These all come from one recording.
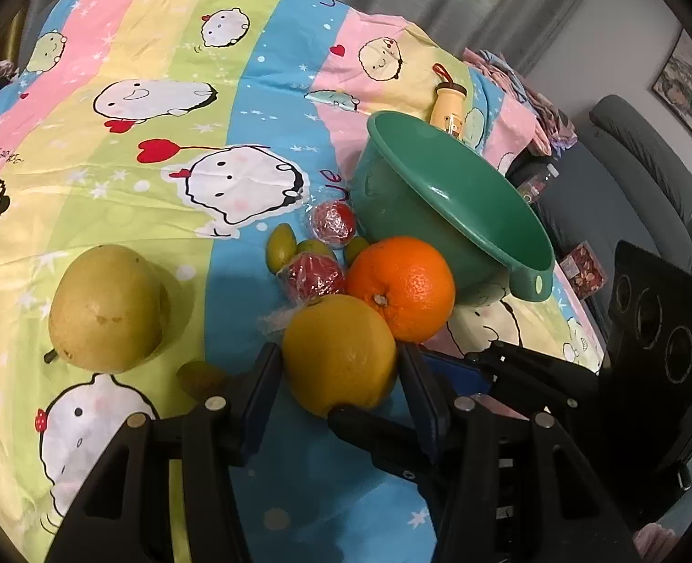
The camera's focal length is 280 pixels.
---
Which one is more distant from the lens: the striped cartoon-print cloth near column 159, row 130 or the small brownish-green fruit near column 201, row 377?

The striped cartoon-print cloth.

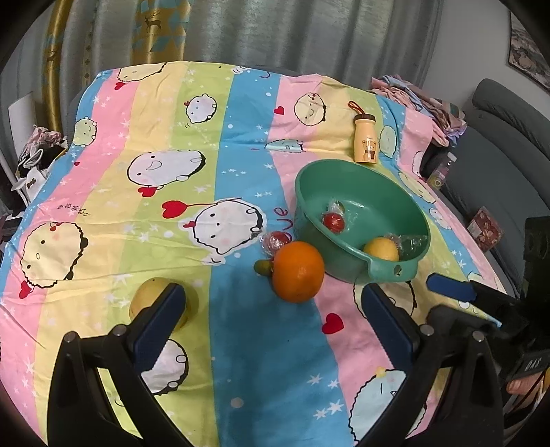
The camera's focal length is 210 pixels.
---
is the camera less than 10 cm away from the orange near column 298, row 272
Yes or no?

No.

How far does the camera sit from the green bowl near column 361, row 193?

35.1 cm.

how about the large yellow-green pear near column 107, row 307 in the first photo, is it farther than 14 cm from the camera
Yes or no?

No.

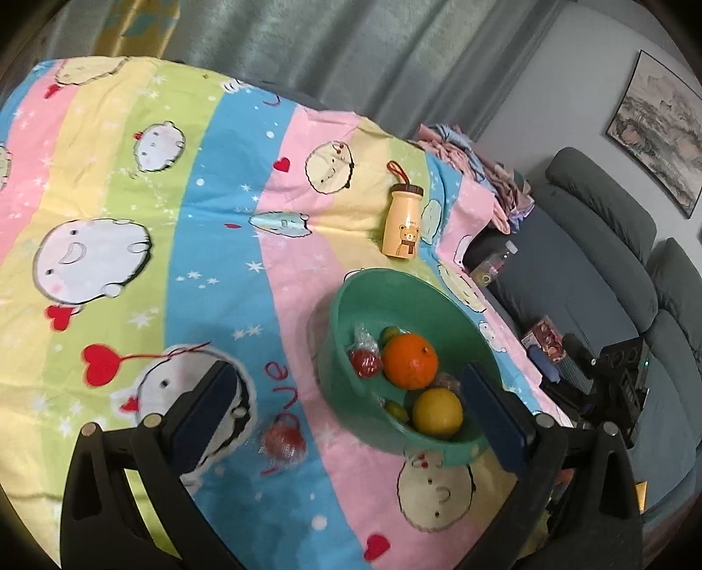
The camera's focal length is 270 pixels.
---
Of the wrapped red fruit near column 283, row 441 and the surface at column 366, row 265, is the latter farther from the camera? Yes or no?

Yes.

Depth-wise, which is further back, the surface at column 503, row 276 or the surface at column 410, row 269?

The surface at column 503, row 276.

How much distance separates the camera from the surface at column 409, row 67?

75.6 cm.

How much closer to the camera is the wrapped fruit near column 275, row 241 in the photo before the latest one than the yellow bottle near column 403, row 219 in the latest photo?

22.1 cm.

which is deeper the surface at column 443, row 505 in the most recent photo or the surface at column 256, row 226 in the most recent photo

The surface at column 256, row 226 in the most recent photo.

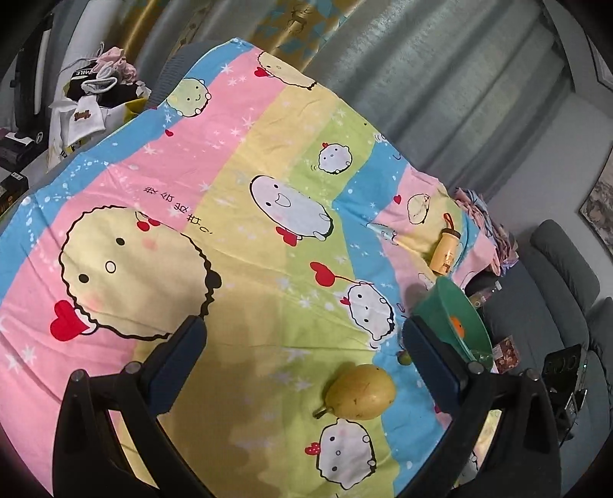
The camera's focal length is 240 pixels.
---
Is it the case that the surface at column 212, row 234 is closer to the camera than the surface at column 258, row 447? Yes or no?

No.

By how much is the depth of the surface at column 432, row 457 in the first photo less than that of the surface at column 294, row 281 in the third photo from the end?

12.6 cm.

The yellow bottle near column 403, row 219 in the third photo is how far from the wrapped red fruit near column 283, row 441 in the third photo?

41.3 cm.

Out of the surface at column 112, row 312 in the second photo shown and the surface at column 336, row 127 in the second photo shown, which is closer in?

The surface at column 112, row 312 in the second photo shown.

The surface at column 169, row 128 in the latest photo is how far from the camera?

30.5 cm.

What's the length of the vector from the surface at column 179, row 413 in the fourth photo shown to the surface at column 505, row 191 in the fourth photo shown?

187.4 cm.

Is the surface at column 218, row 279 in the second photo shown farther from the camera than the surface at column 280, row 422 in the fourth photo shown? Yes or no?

Yes.

